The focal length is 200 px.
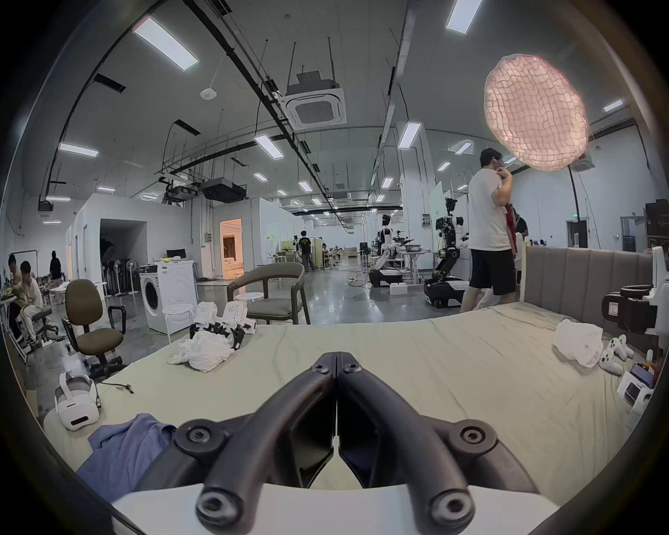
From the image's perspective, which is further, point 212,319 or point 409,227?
point 409,227

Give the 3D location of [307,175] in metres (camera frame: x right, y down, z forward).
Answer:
(-1.123, -3.742, 7.394)

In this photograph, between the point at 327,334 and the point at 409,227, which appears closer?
the point at 327,334

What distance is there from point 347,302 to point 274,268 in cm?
171.4

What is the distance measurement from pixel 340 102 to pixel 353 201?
5706 mm

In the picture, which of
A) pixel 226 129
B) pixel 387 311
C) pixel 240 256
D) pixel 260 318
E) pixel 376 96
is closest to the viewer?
pixel 260 318

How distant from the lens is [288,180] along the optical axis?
7.524 metres

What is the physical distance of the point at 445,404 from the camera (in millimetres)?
352

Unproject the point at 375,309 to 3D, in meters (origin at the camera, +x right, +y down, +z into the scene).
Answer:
(0.581, 0.595, 2.750)

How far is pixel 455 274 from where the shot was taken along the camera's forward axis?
3.698 meters

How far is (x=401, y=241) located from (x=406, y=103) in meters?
4.043

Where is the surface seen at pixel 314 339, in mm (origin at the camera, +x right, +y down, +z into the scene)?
(-89, 310, 822)

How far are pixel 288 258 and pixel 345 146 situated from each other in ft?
15.477

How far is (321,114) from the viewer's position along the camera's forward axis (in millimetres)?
2754

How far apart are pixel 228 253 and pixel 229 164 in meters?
3.380

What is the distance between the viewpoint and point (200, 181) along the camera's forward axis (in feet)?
19.496

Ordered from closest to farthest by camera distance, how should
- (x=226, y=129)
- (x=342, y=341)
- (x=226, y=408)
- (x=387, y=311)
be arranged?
(x=226, y=408) → (x=342, y=341) → (x=387, y=311) → (x=226, y=129)

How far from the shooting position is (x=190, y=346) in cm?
58.6

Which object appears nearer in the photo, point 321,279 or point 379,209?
point 321,279

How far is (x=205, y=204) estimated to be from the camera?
6.429 metres

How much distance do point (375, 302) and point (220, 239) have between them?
6374mm

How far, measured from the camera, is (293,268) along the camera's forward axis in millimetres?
1716

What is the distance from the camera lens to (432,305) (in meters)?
2.511
